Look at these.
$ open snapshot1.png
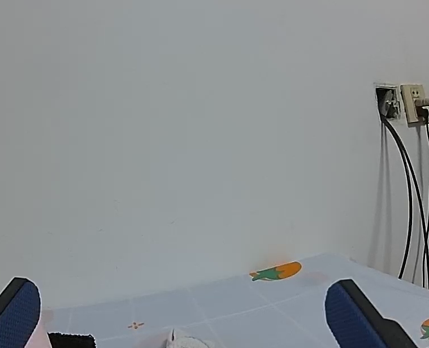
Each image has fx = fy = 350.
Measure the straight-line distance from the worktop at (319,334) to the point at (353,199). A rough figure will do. roughly 34 centimetres
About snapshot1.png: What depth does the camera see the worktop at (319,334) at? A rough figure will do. roughly 33 centimetres
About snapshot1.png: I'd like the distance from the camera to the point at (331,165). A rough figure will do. roughly 60 centimetres
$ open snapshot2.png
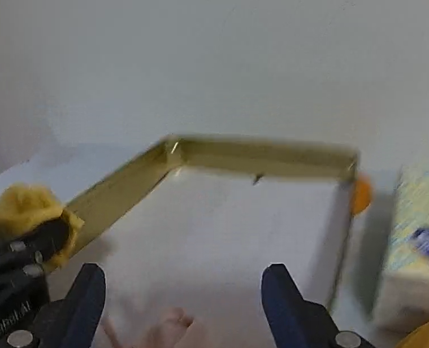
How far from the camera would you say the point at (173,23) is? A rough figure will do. roughly 37 centimetres
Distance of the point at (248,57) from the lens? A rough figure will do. roughly 36 centimetres
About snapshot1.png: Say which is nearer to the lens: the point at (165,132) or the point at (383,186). the point at (165,132)
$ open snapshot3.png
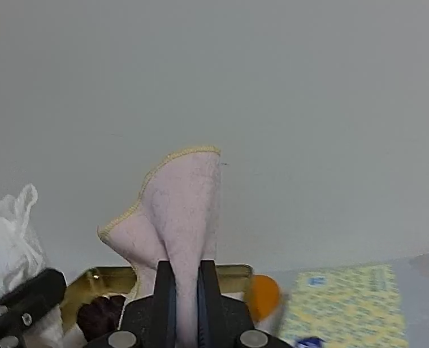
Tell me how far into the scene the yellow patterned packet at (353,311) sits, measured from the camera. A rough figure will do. roughly 22 centimetres
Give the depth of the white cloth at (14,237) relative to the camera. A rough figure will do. roughly 17 centimetres
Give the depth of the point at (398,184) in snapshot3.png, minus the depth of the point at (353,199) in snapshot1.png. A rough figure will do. -28 centimetres
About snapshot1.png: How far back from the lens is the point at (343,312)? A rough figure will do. roughly 9 centimetres
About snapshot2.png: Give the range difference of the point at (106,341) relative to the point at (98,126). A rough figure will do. roughly -33 centimetres
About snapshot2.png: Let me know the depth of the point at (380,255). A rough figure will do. roughly 23 centimetres
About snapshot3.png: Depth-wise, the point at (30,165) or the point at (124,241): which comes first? the point at (124,241)
